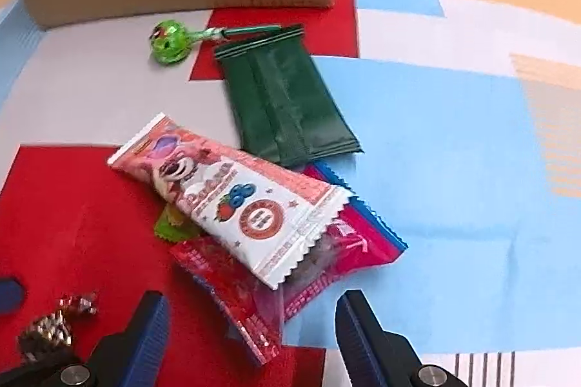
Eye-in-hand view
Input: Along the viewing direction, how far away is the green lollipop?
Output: around 21.3 cm
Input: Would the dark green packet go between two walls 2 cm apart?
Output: nope
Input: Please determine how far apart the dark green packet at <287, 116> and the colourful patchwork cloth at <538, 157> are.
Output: around 13.5 cm
